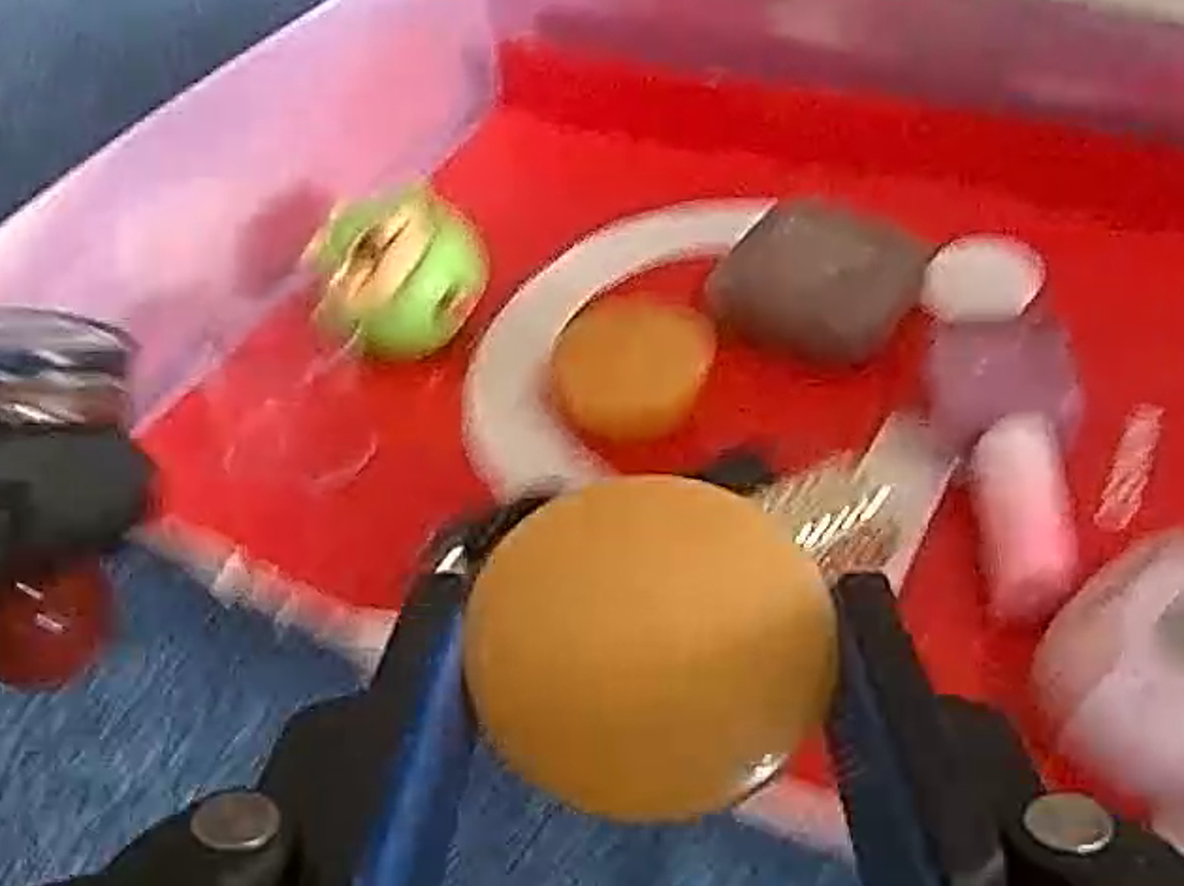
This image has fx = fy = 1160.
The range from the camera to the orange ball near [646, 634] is 11 centimeters.
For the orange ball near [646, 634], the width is 4 centimeters.
